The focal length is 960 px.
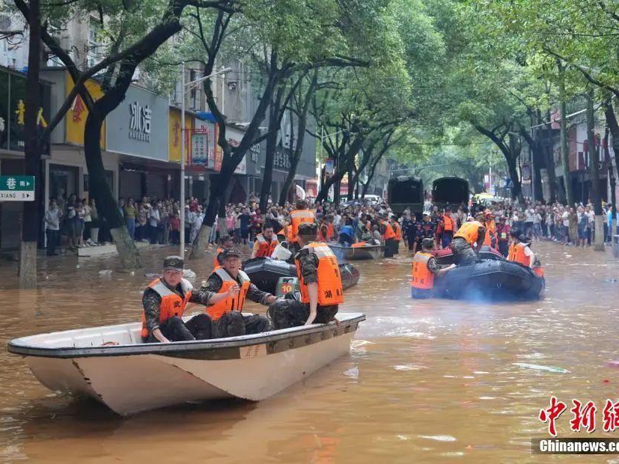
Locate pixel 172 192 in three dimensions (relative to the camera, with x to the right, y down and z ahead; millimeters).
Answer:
(-6279, -1802, 44012)

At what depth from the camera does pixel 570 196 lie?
4032 centimetres

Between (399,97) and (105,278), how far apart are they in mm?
19805

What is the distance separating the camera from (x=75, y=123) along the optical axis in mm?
27108

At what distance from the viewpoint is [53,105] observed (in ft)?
86.2

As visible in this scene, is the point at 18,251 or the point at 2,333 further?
the point at 18,251

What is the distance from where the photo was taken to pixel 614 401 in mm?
8844

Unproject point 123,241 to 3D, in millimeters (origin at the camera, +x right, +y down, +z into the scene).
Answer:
(-4560, 230, 23600)

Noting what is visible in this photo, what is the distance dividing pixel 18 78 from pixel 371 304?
39.4ft

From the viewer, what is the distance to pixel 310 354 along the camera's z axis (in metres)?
10.0

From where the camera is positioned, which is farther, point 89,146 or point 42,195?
point 42,195

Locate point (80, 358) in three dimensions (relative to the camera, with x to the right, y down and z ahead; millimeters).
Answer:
(-1853, 1026, 7775)

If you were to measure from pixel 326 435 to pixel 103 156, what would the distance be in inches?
1046

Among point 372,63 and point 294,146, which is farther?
point 294,146

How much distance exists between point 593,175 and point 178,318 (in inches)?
1010

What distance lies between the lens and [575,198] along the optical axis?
6234 centimetres

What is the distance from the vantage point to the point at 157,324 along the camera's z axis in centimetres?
881

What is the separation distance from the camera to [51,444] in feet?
25.0

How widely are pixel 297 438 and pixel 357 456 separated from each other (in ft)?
2.44

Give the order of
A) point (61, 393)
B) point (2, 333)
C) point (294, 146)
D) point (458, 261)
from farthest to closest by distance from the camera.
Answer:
point (294, 146), point (458, 261), point (2, 333), point (61, 393)

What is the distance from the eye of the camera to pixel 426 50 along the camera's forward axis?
35.8 meters

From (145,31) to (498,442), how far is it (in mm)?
17341

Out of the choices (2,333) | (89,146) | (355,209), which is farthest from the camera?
(355,209)
